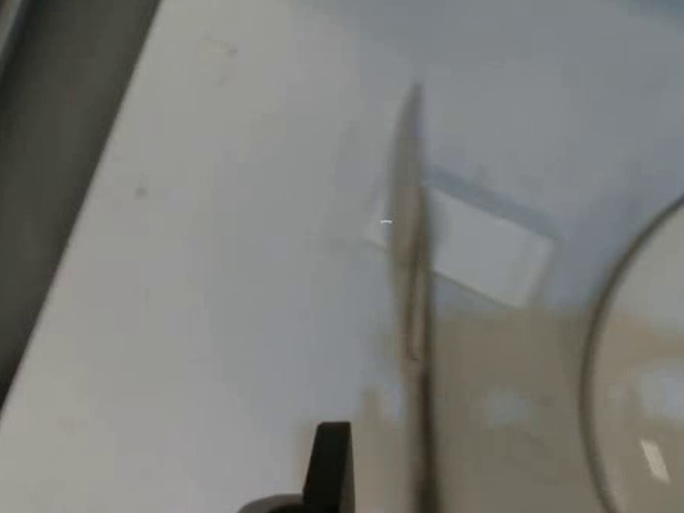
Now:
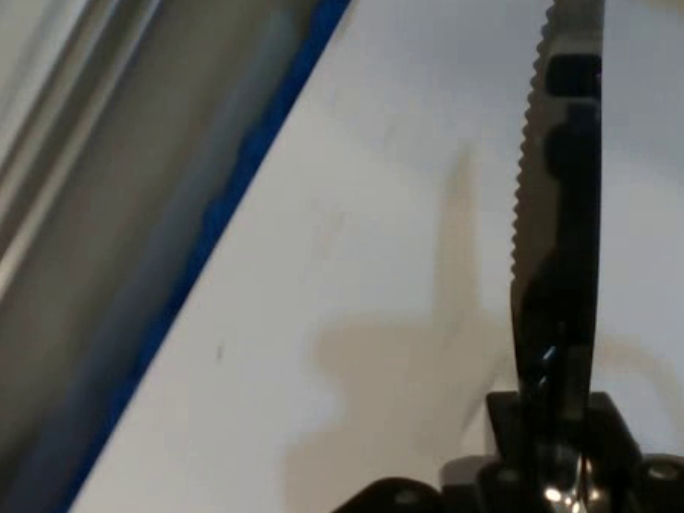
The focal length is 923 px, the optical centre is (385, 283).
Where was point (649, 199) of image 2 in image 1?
out of view
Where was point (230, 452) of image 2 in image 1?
[153, 290]
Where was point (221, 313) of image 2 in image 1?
[131, 160]
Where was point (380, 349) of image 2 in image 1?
[279, 173]
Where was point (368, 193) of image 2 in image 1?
[253, 25]
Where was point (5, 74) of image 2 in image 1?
out of view
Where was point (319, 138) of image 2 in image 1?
out of view
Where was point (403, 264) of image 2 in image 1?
[292, 88]
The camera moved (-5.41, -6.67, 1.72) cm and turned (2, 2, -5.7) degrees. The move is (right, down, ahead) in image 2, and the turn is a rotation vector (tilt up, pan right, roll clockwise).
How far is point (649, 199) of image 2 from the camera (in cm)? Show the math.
In image 1: out of view, so can't triangulate
Depth by eye ≈ 36.2 cm
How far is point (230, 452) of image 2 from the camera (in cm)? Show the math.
In image 1: (153, 290)
Lens distortion: small
With the camera's turn undone = (153, 290) rotated by (-2, -2, 5.7) degrees = (117, 297)
Disparity in y = 297 − 452 = -155 px
Pixels from centre = 297 − 283 = 14 px
Depth = (focal length × move down − pixels from centre × move ahead) / disparity = (923 × (-6.67) − 14 × 1.72) / (-155) = (-6156.41 − 24.08) / (-155) = -6180.49 / (-155) = 39.9 cm
